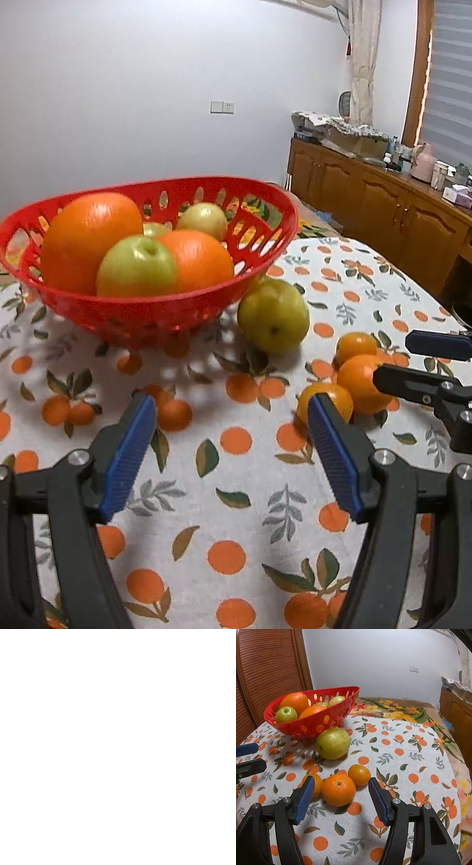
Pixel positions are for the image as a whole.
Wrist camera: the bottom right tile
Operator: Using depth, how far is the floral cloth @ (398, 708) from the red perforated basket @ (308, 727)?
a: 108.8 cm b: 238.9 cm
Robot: a: 108.8 cm
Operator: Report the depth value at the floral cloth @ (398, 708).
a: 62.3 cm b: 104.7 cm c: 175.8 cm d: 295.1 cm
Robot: b: 104.7 cm
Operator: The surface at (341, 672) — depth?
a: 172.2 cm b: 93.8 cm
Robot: a: 172.2 cm
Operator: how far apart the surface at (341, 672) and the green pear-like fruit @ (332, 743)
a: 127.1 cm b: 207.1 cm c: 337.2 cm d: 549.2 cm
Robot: b: 207.1 cm
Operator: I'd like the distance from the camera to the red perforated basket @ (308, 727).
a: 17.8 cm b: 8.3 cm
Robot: a: 17.8 cm
